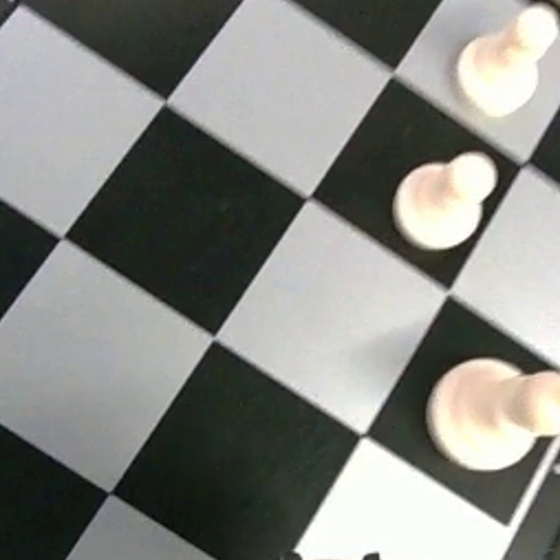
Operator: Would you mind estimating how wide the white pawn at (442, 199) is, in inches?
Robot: ~0.6 in
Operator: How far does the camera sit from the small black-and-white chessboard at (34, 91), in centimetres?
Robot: ~15.3 cm
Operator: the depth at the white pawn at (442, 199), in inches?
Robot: ~6.1 in
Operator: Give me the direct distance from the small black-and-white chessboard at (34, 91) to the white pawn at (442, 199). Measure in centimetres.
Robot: ~7.5 cm
